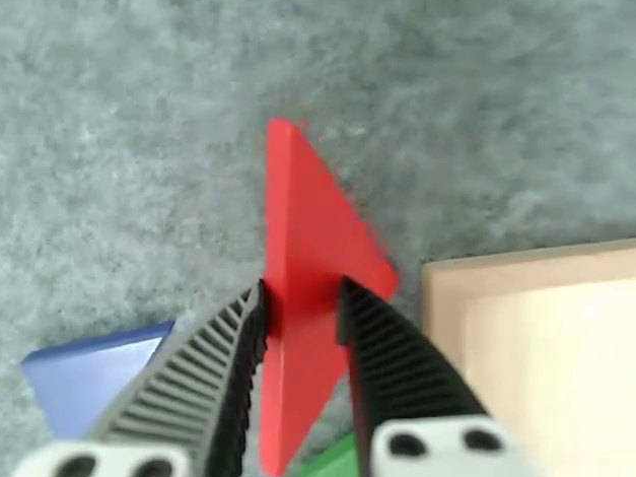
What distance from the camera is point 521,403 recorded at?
150 mm

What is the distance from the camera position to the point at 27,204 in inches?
5.49

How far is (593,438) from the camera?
0.156 meters

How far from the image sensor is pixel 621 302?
135 millimetres

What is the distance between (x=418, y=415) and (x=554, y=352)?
8.2 cm

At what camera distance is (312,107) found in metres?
0.127

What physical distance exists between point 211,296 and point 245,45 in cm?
7.8

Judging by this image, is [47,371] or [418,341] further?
[47,371]

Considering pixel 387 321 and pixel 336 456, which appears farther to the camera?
pixel 336 456

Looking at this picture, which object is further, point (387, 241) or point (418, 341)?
point (387, 241)

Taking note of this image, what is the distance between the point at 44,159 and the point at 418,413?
0.405 feet

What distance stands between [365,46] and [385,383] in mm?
85

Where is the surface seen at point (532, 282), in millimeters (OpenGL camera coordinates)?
(59, -12, -129)

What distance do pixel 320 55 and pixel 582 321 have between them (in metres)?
0.107

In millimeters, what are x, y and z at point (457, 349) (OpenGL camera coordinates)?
(42, -33, -138)

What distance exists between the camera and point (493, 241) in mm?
140

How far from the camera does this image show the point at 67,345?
147 mm

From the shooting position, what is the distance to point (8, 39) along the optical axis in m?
0.119

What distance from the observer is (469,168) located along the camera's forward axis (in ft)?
0.435

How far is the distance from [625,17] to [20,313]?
0.641 ft

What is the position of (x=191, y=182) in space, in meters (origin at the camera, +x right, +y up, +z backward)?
(-0.038, 0.017, -0.136)
